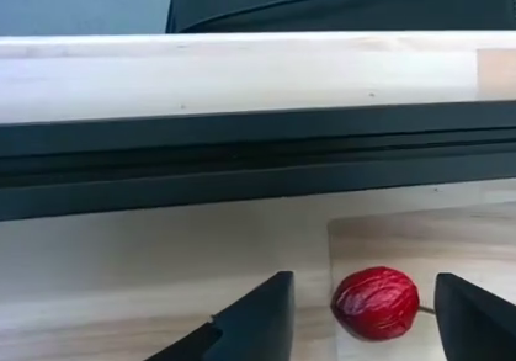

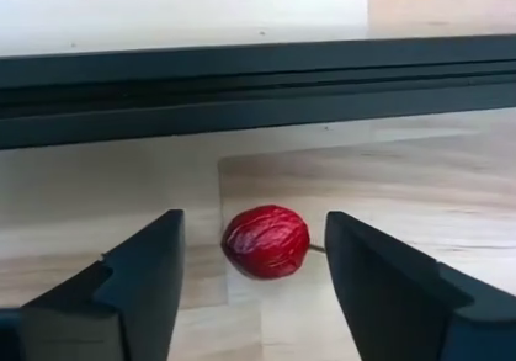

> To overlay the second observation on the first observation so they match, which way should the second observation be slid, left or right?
Right.
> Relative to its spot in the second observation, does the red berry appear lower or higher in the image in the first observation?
Lower.
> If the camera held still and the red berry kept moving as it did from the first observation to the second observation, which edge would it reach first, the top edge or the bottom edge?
The top edge.
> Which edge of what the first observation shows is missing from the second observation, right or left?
Left.
